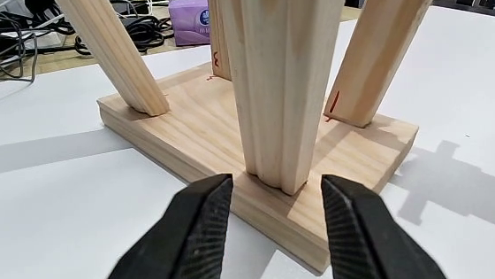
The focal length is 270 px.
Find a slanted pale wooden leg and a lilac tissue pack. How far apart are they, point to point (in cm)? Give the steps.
Slanted pale wooden leg: at (376, 43), depth ~ 18.5 cm
Lilac tissue pack: at (197, 19), depth ~ 45.1 cm
Difference in the image plane ~ 26.6 cm
Depth difference = 45.1 - 18.5 = 26.6 cm
Straight-line distance = sqrt(difference in the image plane**2 + depth difference**2) = sqrt(26.6**2 + 26.6**2) = 37.6 cm
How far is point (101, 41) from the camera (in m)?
0.173
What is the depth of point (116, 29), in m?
0.175
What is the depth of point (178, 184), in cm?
19.0
